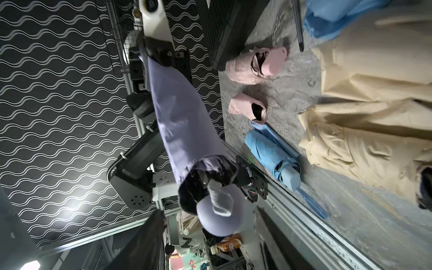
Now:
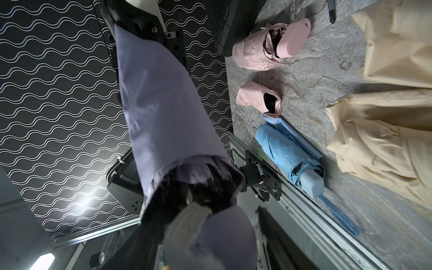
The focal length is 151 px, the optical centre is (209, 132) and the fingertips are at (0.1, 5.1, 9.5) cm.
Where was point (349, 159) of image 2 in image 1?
[314, 153]
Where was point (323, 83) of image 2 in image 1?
[297, 96]
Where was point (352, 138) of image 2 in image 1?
[314, 136]
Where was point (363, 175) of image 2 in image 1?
[324, 164]
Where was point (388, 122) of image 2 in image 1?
[338, 125]
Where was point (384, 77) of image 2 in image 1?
[334, 93]
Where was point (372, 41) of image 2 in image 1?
[323, 68]
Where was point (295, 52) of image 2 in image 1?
[275, 71]
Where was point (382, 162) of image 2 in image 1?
[333, 152]
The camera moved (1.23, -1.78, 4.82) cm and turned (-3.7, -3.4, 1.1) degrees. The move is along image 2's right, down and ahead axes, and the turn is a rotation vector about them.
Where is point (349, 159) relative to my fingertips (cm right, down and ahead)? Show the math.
Match in image 1: (314, 153)
Lens distortion: small
Without the rotation = (314, 153) rotated by (3.7, 3.4, -1.1) degrees = (327, 142)
Shift in x = 327 - 349 = -22 px
Pixels from centre = 327 - 209 = 118 px
Depth = (focal length * move right - pixels from centre * move ahead) / shift = (151 * 1.23 - 118 * 4.82) / (-22) = (185.73 - 568.76) / (-22) = -383.03 / (-22) = 17.4 cm
Right of the camera ≈ 16.1 cm
Down from the camera ≈ 2.9 cm
Offset = (right, down, depth) - fingertips = (16.1, 2.9, 17.4) - (0.1, 5.1, 9.5) = (16.0, -2.2, 7.9) cm
Between the fingers? no
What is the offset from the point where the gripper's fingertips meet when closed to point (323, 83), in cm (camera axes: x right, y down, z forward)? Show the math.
Match in image 1: (297, 96)
Lens distortion: small
Without the rotation = (297, 96) rotated by (3.7, 3.4, -1.1) degrees = (310, 82)
Shift in x = 310 - 323 = -13 px
Pixels from centre = 310 - 209 = 101 px
Depth = (focal length * move right - pixels from centre * move ahead) / shift = (151 * 1.23 - 101 * 4.82) / (-13) = (185.73 - 486.82) / (-13) = -301.09 / (-13) = 23.2 cm
Right of the camera ≈ 17.6 cm
Down from the camera ≈ -6.9 cm
Offset = (right, down, depth) - fingertips = (17.6, -6.9, 23.2) - (0.1, 5.1, 9.5) = (17.5, -12.0, 13.7) cm
Between the fingers? no
